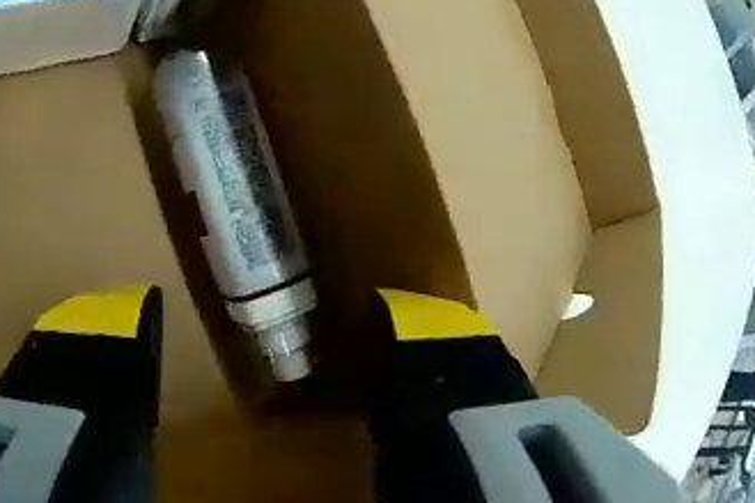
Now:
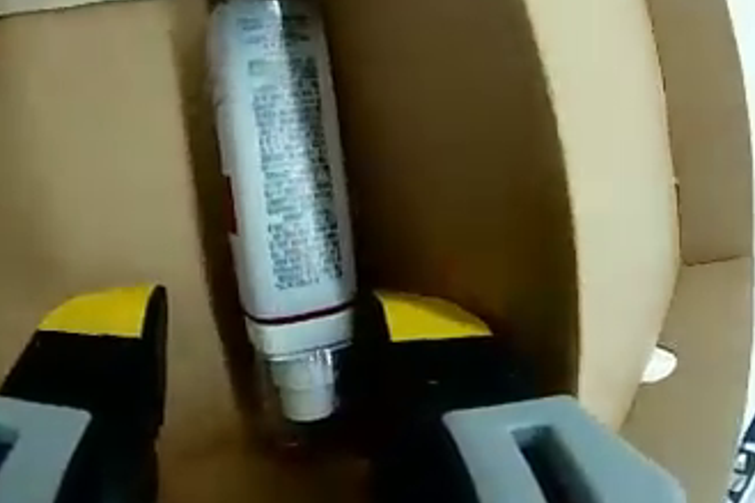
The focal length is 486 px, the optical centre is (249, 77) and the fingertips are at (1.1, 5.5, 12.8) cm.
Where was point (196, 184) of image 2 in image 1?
[160, 200]
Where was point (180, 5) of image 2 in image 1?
[126, 61]
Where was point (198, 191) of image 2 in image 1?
[163, 205]
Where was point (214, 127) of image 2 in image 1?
[172, 156]
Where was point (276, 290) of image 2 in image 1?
[247, 271]
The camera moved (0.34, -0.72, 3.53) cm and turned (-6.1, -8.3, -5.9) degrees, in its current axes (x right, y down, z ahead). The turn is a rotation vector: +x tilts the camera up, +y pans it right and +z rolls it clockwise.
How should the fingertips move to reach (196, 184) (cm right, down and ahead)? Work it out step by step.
Match in image 1: (160, 200)
Lens distortion: small
Corrected for the turn = (160, 200) rotated by (6.1, 8.3, 5.9) degrees = (223, 139)
Shift in y = 139 - 184 = -45 px
Pixels from centre = 139 - 77 = 62 px
Depth = (focal length × move down - pixels from centre × move ahead) / shift = (486 × (-0.72) - 62 × 3.53) / (-45) = (-349.92 - 218.86) / (-45) = -568.78 / (-45) = 12.6 cm
Right of the camera = (x - centre x) × depth / focal length = (196 - 249) × 12.6 / 486 = -1.4 cm
Down from the camera = (y - centre y) × depth / focal length = (184 - 77) × 12.6 / 486 = 2.8 cm
Offset = (right, down, depth) - fingertips = (-1.4, 2.8, 12.6) - (1.1, 5.5, 12.8) = (-2.5, -2.7, -0.2) cm
Between the fingers? no
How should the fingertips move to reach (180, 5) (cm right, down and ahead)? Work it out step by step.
Match in image 1: (126, 61)
Lens distortion: small
Corrected for the turn = (126, 61) rotated by (6.1, 8.3, 5.9) degrees = (203, 1)
Shift in x = 203 - 180 = 23 px
Pixels from centre = 203 - 249 = -46 px
Depth = (focal length × move right - pixels from centre × move ahead) / shift = (486 × 0.34 - (-46) × 3.53) / 23 = (165.24 - (-162.38)) / 23 = 327.62 / 23 = 14.2 cm
Right of the camera = (x - centre x) × depth / focal length = (180 - 249) × 14.2 / 486 = -2.0 cm
Down from the camera = (y - centre y) × depth / focal length = (5 - 77) × 14.2 / 486 = -2.1 cm
Offset = (right, down, depth) - fingertips = (-2.0, -2.1, 14.2) - (1.1, 5.5, 12.8) = (-3.1, -7.6, 1.4) cm
Between the fingers? no
